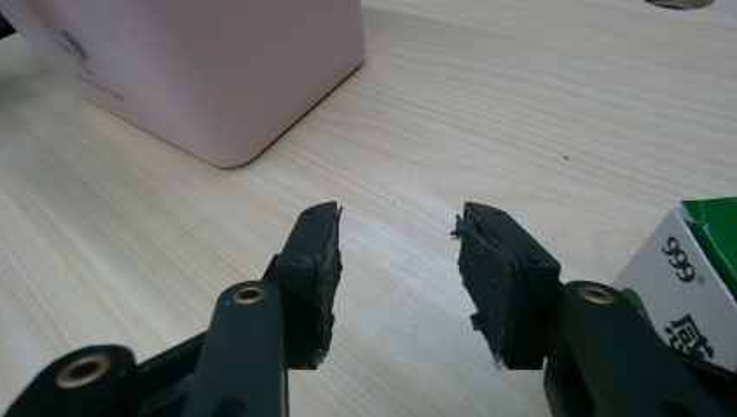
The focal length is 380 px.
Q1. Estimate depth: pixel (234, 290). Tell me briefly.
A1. Close to 7.1 centimeters.

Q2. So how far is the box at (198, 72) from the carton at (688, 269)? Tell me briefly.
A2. I'd say 19.8 centimeters.

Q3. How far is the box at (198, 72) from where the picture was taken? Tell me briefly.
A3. About 18.1 centimeters from the camera.

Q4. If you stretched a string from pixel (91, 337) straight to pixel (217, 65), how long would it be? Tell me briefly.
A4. Just about 13.8 centimeters.

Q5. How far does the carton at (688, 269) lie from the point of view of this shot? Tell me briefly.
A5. About 8.7 centimeters from the camera.

